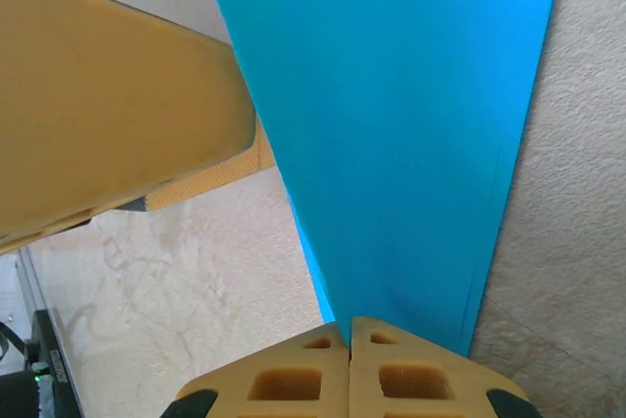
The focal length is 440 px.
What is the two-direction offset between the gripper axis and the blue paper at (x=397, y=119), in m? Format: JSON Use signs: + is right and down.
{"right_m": 0.010, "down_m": -0.040}
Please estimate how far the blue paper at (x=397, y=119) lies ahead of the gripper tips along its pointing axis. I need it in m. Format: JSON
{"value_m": 0.029}
